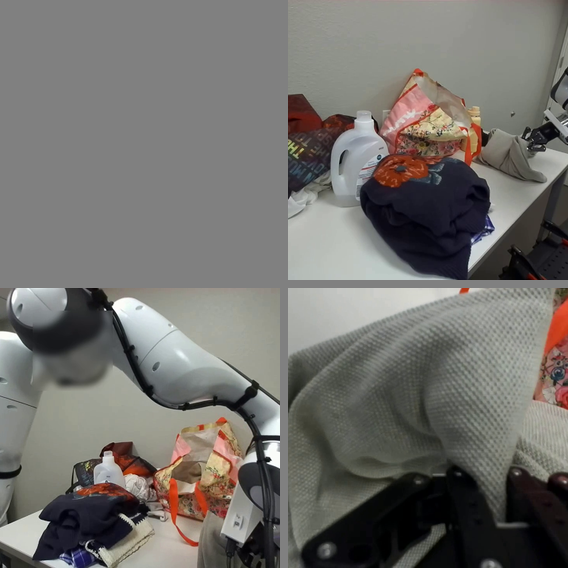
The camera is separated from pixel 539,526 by 9.0 cm.
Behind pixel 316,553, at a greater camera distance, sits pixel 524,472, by 5.0 cm.
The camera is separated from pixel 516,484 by 12.0 cm.
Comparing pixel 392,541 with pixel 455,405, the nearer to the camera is pixel 392,541.
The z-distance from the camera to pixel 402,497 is 10.7 cm.
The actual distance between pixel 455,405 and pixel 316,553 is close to 7.8 cm.
